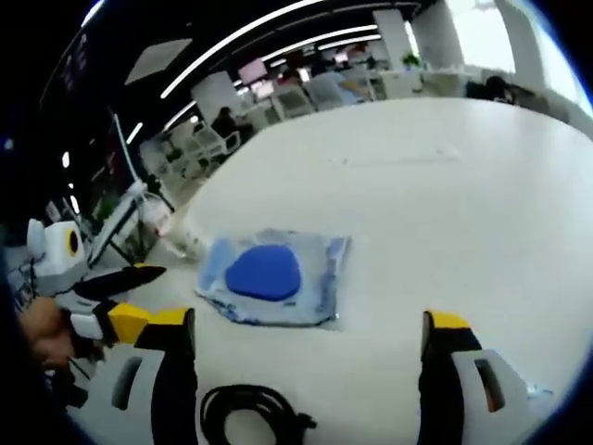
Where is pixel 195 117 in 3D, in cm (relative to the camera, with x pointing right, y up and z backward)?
(-308.9, 305.7, -426.7)

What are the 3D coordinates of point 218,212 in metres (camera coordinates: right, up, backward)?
(-0.201, 0.030, -0.418)

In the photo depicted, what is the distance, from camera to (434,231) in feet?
0.645

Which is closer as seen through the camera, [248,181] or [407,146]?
[407,146]

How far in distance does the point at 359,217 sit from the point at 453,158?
23.3 centimetres

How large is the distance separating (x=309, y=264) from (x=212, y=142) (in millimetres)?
3170

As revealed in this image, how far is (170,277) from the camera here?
310 mm

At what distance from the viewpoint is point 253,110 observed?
2.974m

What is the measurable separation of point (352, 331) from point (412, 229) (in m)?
0.136

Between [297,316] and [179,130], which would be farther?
[179,130]

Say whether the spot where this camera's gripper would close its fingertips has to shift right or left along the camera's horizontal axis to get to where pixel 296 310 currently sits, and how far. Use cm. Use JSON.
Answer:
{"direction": "left", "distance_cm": 2.1}

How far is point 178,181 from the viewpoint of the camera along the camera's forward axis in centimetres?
374.1

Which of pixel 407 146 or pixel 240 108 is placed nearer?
pixel 407 146

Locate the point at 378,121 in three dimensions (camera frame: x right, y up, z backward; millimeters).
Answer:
(217, 312, -501)

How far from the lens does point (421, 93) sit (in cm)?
290.1

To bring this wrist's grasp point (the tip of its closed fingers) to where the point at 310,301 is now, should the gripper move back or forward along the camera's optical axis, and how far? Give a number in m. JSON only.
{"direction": "forward", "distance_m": 0.057}

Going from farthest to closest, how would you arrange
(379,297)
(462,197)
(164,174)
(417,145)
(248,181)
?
(164,174)
(248,181)
(417,145)
(462,197)
(379,297)

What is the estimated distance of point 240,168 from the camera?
589mm

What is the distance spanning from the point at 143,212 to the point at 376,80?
10.382 feet

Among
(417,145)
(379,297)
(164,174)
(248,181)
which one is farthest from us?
(164,174)

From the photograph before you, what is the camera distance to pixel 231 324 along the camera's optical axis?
0.201 meters

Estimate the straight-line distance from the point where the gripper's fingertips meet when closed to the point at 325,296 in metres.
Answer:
0.051

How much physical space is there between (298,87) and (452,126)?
2127 mm

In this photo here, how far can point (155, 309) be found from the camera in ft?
0.855

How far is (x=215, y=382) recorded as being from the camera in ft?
0.485

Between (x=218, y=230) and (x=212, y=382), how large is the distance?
0.279 meters

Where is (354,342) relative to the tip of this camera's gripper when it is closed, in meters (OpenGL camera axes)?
(0.032, -0.048, -0.021)
